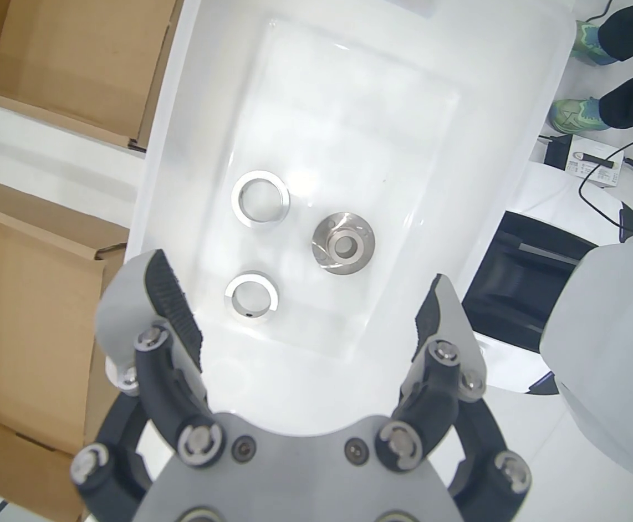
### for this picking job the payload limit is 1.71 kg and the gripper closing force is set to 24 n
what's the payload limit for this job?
1.71 kg

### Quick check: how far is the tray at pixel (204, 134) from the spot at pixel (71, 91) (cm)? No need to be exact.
13

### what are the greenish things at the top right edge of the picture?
they're shoes on someone's feet.

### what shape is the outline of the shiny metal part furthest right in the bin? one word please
round

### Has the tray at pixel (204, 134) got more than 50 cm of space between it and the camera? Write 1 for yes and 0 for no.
0

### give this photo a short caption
gripper over metal parts in a white bin

